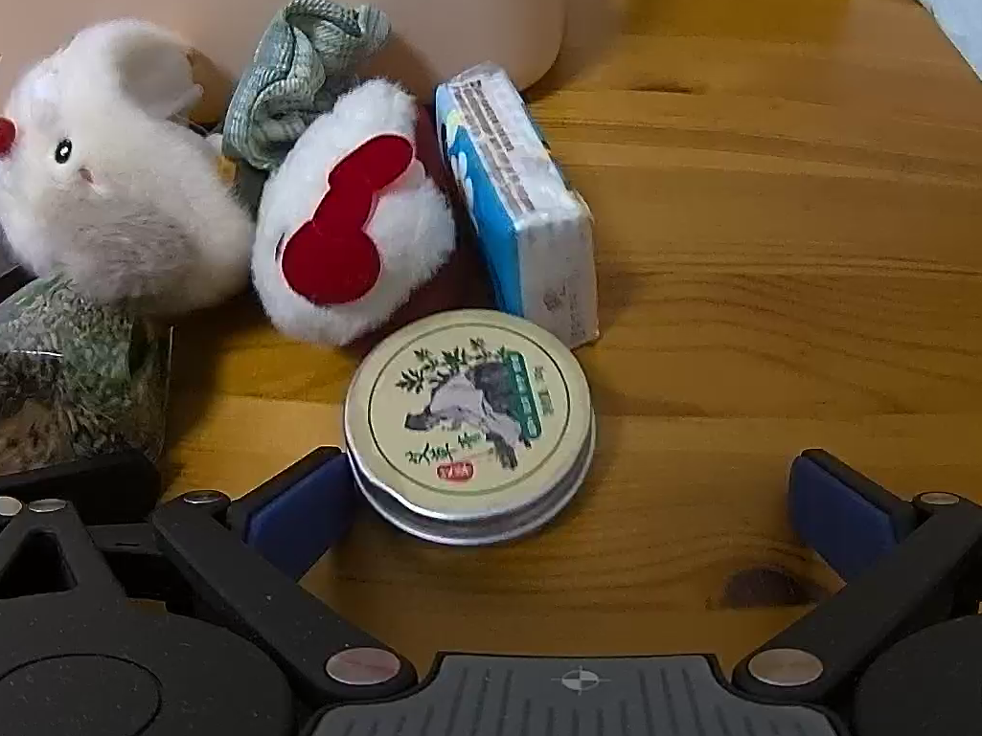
The vertical direction in the picture that takes the round tin near (471, 420) to the white furry plush near (107, 184) is up.
The horizontal direction the blue tissue pack near (524, 193) must move in the image to reach the red bow near (352, 222) is left.
Horizontal move in the image needed to bring the round tin near (471, 420) to the white furry plush near (107, 184): left.
Vertical direction of the red bow near (352, 222) from the round tin near (471, 420) in the frame: up
To reach the green cloth near (299, 64), the white furry plush near (107, 184) would have to move horizontally in the image, toward the right.
Vertical direction in the photo, the green cloth near (299, 64) to the round tin near (471, 420): down.
Sliding the round tin near (471, 420) over to the blue tissue pack near (524, 193) would move it in the image in this vertical direction: up.
